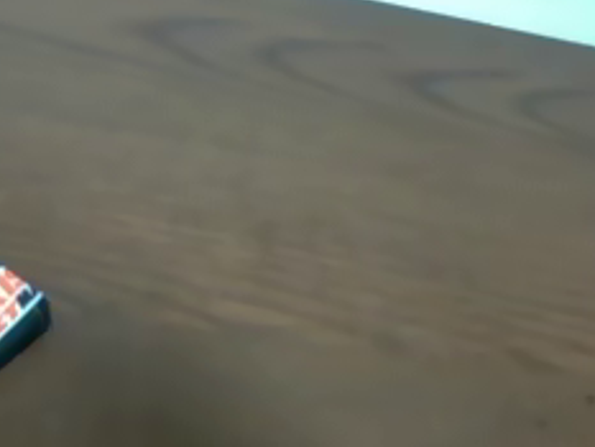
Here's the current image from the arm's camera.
further back: the surface at (174,438) or the surface at (394,164) = The surface at (394,164)
straight-line distance the surface at (435,279) to the surface at (547,358) = 3 in
the surface at (348,269) depth = 19 in
lens-to-surface at (435,279) distance = 20 in
sensor-to-surface at (491,261) distance = 20 in
depth to the surface at (157,287) = 18 in
the surface at (547,358) depth (from camera) = 19 in
